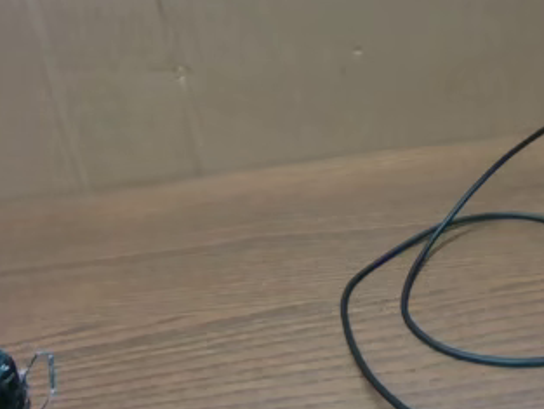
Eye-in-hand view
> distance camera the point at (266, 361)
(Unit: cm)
37.6 cm.
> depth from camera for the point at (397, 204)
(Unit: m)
0.516 m.
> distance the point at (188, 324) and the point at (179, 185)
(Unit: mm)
261 mm.
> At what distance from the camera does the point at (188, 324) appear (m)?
0.427 m.
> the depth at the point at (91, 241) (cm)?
57.8 cm.
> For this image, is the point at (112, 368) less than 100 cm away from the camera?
Yep.
